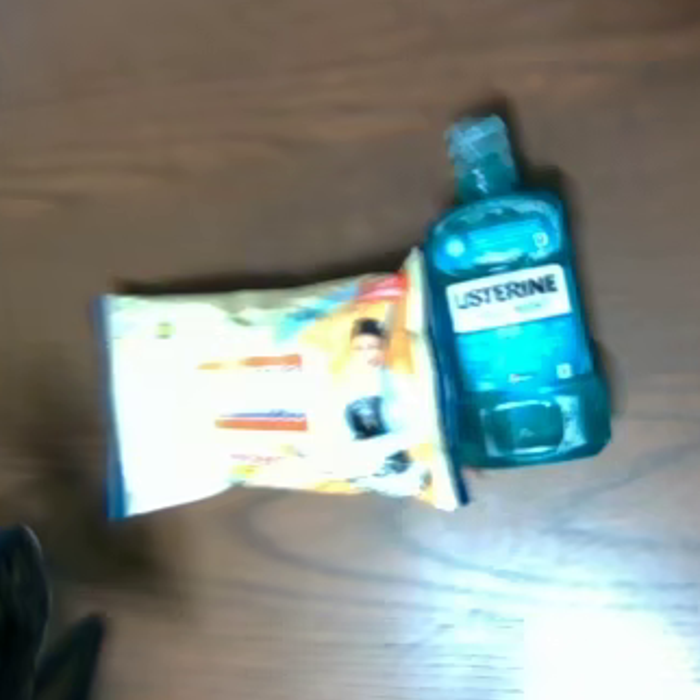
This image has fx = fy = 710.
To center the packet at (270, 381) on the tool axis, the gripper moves 58 mm left and 117 mm down.
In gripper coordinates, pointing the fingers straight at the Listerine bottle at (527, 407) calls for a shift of 70 mm right and 113 mm down.
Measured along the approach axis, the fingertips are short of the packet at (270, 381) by 250 mm.
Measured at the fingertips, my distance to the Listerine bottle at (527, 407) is 255 mm.
